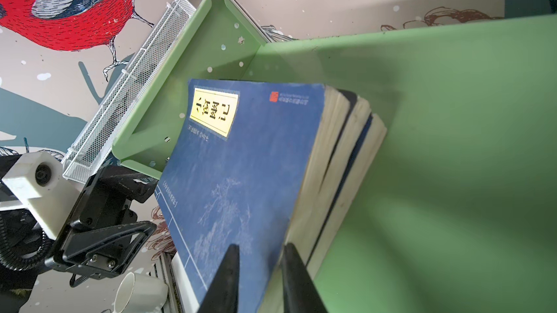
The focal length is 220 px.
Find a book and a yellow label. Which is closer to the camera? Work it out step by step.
Book: at (269, 163), depth ≈ 11.7 cm
Yellow label: at (214, 106), depth ≈ 18.6 cm
Compare the depths: 11.7 < 18.6
Answer: book
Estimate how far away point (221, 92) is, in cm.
18.0
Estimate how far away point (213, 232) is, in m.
0.135
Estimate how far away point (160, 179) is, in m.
0.235
